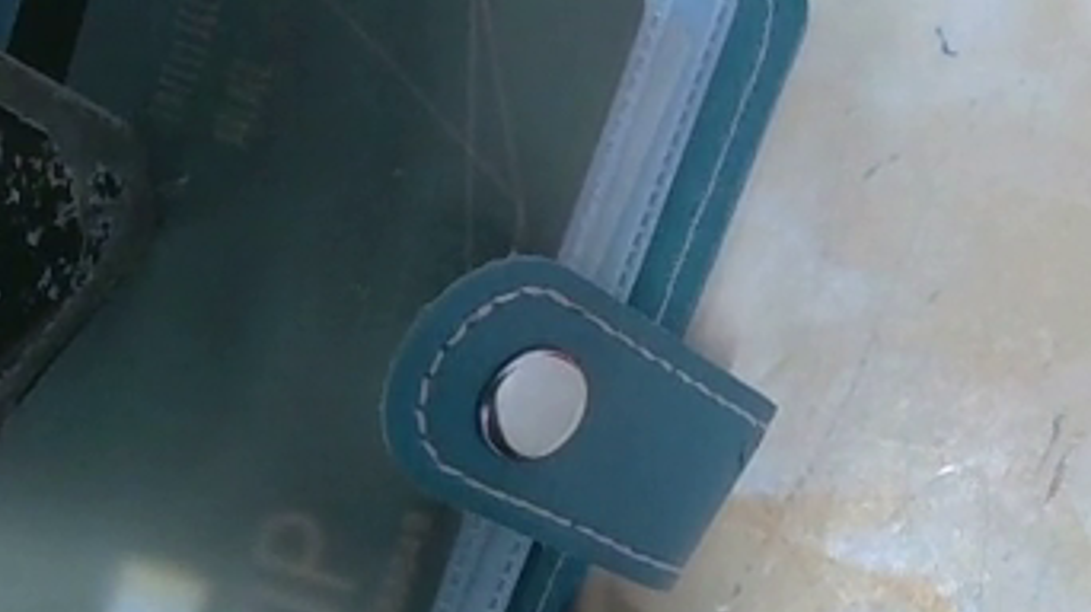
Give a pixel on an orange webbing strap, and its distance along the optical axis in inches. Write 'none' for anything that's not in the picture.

none

